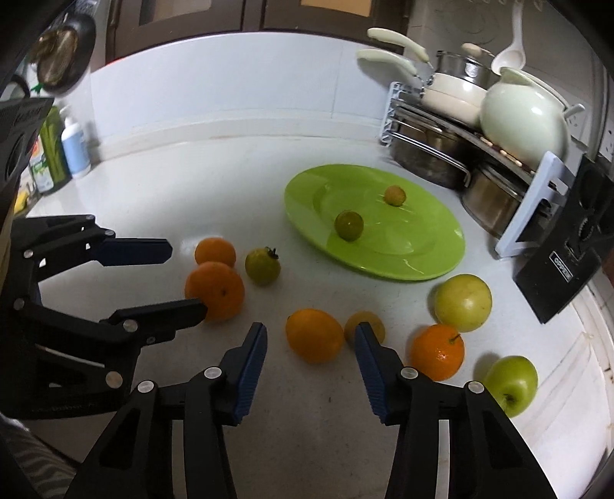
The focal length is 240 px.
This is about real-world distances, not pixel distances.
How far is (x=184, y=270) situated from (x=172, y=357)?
0.267ft

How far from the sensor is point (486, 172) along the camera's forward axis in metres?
0.27

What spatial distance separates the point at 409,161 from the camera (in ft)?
1.31

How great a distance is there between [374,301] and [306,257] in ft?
0.24

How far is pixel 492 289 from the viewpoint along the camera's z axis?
0.707 feet

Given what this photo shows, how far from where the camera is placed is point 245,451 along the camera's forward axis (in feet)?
0.34

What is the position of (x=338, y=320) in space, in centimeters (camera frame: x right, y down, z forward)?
(2.1, 4.3, 17.5)

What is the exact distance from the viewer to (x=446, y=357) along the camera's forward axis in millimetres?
125

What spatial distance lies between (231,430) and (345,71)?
23.50 inches

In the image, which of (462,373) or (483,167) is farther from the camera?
(483,167)

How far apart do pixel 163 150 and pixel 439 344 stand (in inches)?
22.00

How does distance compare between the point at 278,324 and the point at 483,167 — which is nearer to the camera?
the point at 278,324

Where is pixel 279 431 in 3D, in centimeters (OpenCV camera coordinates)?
(-1.9, 10.0, 11.5)

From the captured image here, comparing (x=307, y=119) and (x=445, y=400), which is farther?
(x=307, y=119)

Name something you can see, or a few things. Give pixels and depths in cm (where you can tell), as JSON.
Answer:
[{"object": "yellow-green apple", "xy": [462, 302], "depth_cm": 15.1}, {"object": "small yellow fruit", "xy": [378, 322], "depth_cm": 15.2}, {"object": "green apple", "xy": [512, 383]}, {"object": "mandarin", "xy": [437, 351], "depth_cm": 12.9}]

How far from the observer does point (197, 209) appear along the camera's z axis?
0.826 ft

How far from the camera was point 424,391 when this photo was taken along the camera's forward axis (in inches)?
2.50

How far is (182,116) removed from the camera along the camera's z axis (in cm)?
39.0
